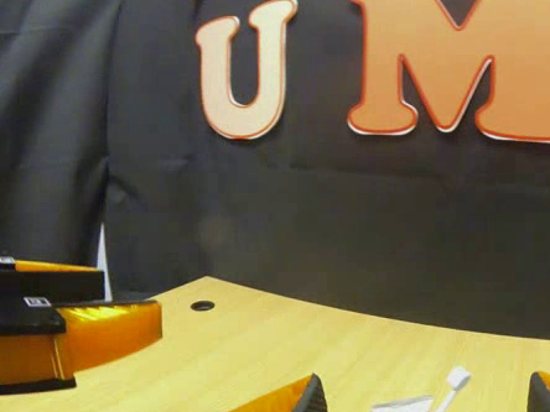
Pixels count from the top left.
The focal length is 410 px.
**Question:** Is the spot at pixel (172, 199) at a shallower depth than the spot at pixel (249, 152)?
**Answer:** no

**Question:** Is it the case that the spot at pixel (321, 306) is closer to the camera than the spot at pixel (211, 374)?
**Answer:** no

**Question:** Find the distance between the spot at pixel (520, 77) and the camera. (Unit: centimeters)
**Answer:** The camera is 44.3 cm from the spot at pixel (520, 77).

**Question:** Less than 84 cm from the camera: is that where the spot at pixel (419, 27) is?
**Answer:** yes

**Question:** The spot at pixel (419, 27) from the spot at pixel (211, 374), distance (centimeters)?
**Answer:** Somewhere around 71.3 cm.

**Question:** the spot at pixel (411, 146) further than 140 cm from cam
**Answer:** no

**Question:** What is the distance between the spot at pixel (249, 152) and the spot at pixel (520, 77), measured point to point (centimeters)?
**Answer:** ~56.5 cm

